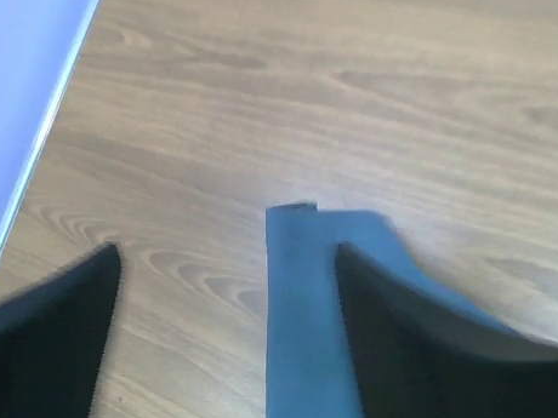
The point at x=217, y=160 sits 14 in from the camera.
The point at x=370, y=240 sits 12 in from the camera.
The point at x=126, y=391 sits 14 in from the camera.
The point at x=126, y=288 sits 14 in from the camera.
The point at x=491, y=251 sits 12 in from the camera.
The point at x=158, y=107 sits 15 in from the camera.
